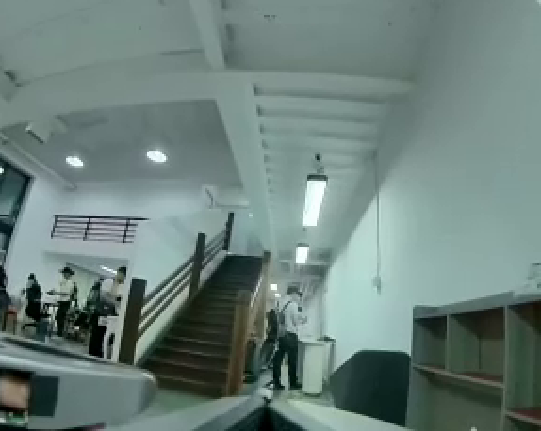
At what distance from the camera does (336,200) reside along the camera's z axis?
11.841 ft

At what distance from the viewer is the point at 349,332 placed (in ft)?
9.484

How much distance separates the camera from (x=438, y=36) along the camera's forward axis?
4.250 feet

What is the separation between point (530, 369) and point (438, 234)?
0.818 meters

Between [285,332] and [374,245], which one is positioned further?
[285,332]

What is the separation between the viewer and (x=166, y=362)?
3180 mm

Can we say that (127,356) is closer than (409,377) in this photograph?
No

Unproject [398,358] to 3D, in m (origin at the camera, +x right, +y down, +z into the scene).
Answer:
(0.614, 0.664, 1.156)

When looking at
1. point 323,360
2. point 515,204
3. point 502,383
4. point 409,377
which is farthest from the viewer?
point 323,360

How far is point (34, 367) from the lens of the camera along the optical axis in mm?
86

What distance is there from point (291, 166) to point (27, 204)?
23.165ft

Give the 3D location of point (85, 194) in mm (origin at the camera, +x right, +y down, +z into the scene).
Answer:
(-4704, -648, 6587)

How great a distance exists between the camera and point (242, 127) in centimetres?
223.6

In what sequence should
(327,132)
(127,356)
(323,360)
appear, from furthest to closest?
(323,360), (127,356), (327,132)

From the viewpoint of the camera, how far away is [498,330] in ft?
2.318

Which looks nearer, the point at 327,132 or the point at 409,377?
the point at 409,377

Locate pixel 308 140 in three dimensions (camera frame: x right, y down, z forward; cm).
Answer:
(34.6, -70.5, 261.9)

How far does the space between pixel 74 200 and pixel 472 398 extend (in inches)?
324.48

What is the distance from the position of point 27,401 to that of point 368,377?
1376 millimetres

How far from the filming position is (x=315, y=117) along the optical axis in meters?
2.340

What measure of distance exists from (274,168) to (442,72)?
2.035 m

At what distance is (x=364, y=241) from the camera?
2.742 metres

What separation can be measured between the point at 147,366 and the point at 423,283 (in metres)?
3.337
